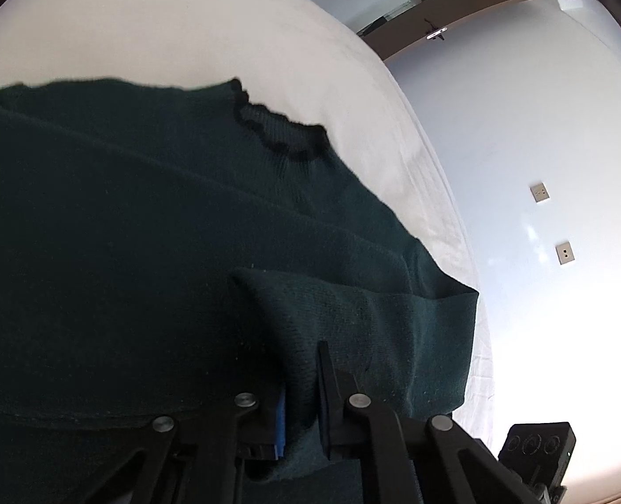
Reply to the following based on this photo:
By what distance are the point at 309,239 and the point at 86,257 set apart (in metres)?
0.13

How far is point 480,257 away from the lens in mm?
1202

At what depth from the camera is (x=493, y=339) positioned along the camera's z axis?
3.542ft

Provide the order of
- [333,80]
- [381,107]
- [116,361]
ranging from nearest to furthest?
[116,361]
[333,80]
[381,107]

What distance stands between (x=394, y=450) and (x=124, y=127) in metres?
0.17

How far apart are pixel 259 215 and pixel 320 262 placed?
5.2 cm

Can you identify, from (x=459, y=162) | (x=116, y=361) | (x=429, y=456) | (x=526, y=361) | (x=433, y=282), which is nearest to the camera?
(x=429, y=456)

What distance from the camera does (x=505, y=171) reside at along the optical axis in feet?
3.77

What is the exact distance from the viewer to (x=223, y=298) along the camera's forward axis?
4.88 inches

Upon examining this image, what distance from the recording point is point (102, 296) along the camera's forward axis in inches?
3.28

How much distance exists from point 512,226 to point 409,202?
1.14m

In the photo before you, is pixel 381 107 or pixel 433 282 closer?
pixel 433 282

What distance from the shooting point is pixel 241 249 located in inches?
5.55

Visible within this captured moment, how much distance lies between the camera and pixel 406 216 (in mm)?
345

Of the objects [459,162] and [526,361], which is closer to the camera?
[526,361]

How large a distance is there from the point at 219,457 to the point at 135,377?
0.06 meters

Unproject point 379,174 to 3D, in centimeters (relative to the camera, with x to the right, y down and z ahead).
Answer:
(8.8, -10.0, 33.3)

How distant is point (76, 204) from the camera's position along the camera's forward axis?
7.9 cm

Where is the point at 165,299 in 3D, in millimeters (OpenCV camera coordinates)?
(-63, 19, 104)

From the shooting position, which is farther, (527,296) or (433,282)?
(527,296)

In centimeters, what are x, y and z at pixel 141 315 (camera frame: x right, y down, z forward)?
(-7.0, 2.5, 9.4)

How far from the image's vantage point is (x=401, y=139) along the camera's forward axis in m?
0.51

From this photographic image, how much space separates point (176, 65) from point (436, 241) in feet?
1.36
